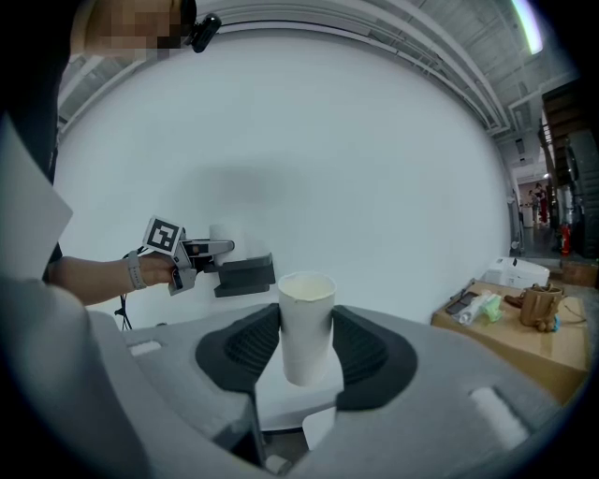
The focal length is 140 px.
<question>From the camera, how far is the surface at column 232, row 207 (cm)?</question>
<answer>Close to 39.9cm.</answer>
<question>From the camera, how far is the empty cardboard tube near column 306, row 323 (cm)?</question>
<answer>Close to 9.8cm.</answer>
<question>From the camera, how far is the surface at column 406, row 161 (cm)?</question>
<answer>Close to 49.0cm.</answer>
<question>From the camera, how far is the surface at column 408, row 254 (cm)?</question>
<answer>Close to 48.6cm.</answer>
